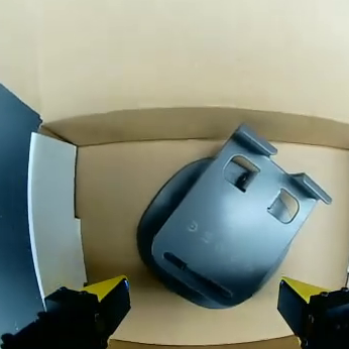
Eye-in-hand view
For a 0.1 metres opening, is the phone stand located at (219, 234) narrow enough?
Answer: yes
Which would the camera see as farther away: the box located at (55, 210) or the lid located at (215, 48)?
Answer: the box
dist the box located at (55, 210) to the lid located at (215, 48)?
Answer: 0.113 metres
